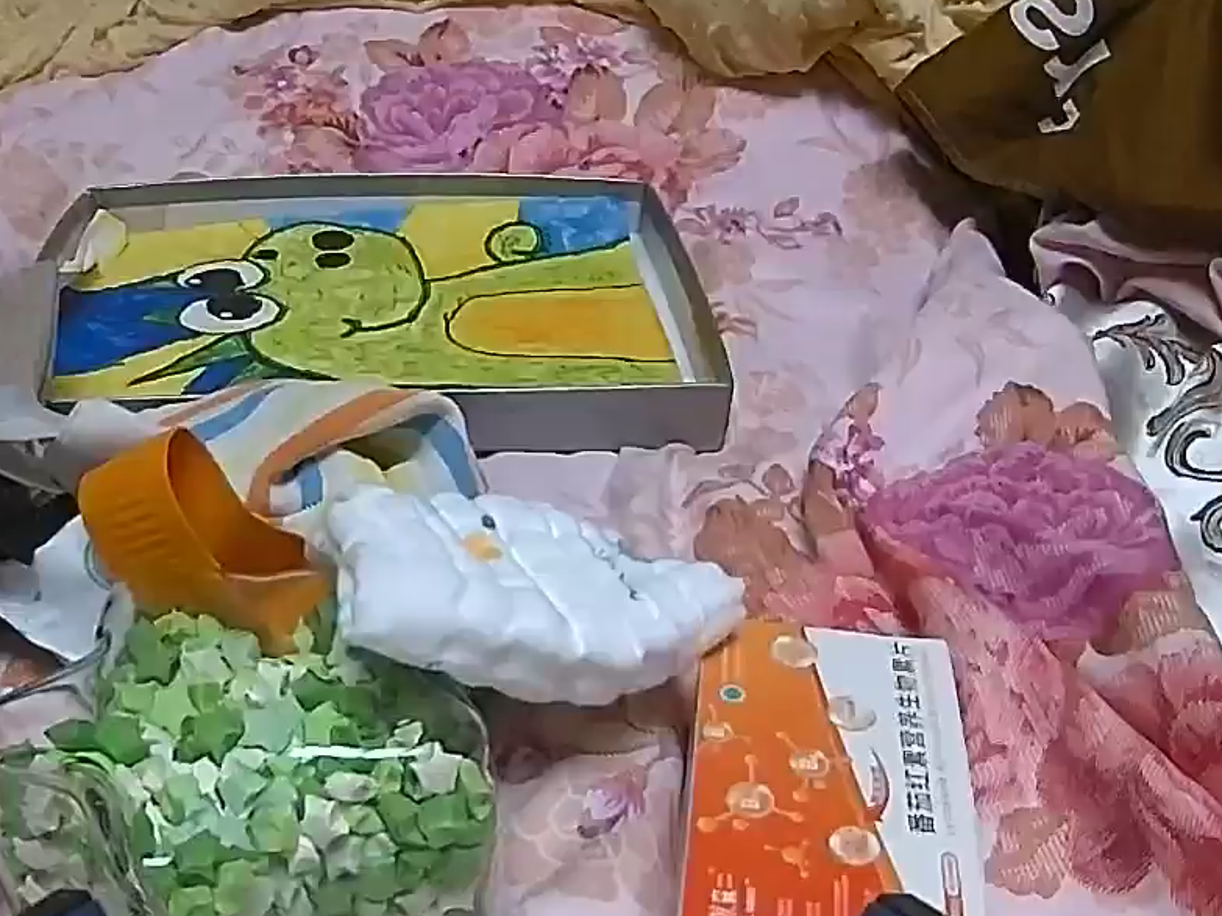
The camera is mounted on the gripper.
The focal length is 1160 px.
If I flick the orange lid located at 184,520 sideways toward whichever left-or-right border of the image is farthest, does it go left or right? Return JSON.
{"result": "right"}
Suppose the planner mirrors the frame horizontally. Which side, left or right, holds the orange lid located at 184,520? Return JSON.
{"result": "right"}
